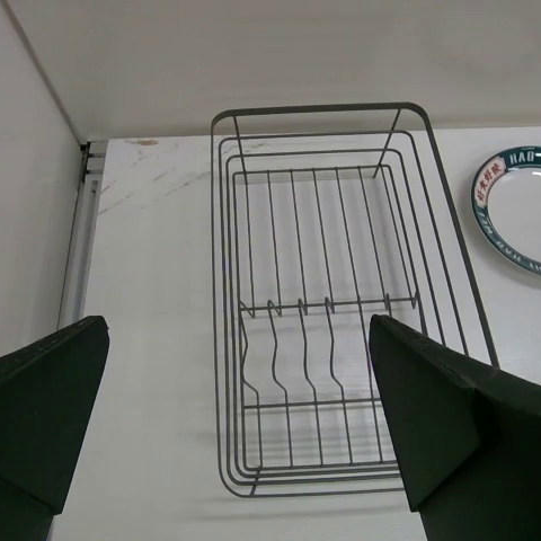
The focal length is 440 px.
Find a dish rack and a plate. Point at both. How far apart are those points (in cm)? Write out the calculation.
Dish rack: pixel (335, 225), depth ~ 56.8 cm
Plate: pixel (540, 200), depth ~ 57.5 cm
Offset in the image plane ~ 27.5 cm
Depth offset = 57.5 - 56.8 = 0.7 cm
Total distance = sqrt(offset in the image plane**2 + depth offset**2) = sqrt(27.5**2 + 0.7**2) = 27.5 cm
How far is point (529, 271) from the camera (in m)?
0.517
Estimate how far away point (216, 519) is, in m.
0.436
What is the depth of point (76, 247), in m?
0.575
